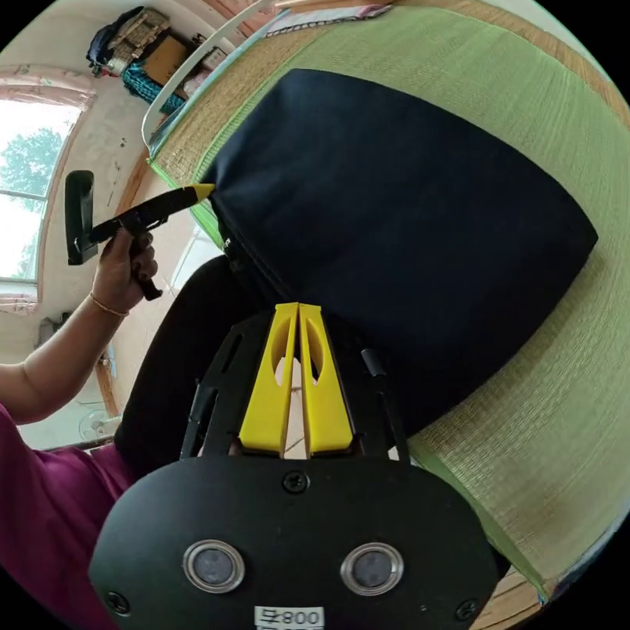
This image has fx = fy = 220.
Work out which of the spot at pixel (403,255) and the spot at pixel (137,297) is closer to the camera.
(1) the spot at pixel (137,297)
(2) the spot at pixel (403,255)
(2) the spot at pixel (403,255)
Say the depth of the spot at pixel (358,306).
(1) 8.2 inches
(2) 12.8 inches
(1) 8.2 inches
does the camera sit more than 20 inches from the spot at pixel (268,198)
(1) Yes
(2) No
(2) No
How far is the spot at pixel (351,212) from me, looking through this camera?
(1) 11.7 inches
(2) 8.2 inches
(2) 8.2 inches
